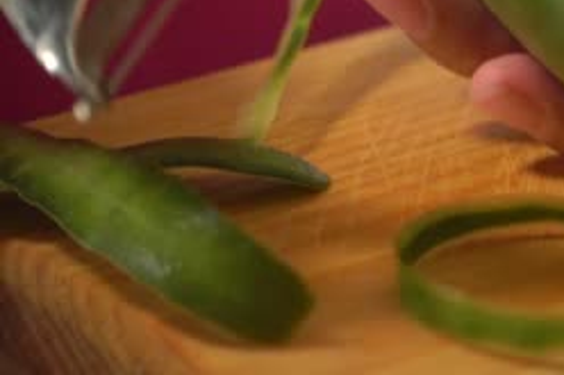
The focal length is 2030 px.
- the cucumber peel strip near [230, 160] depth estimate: 0.403 m.
